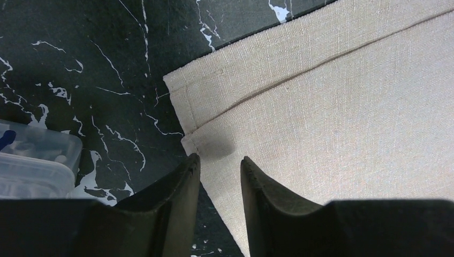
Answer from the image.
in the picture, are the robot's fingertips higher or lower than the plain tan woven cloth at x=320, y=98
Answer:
Lower
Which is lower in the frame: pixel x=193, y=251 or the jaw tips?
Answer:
Pixel x=193, y=251
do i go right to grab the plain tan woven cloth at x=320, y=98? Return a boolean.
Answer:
True
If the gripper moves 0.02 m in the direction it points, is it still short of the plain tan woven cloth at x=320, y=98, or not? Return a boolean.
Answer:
True
